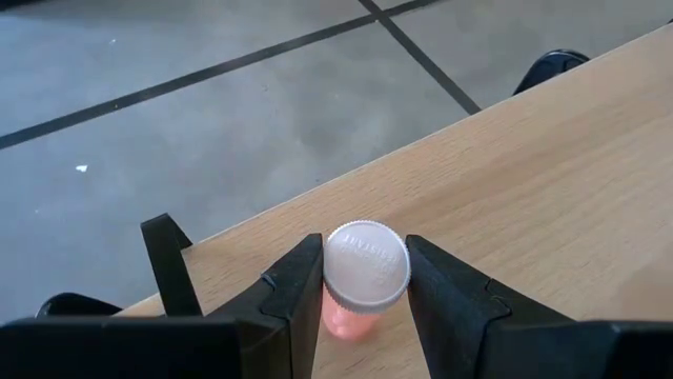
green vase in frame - no
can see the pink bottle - yes
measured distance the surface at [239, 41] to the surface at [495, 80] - 128.8 cm
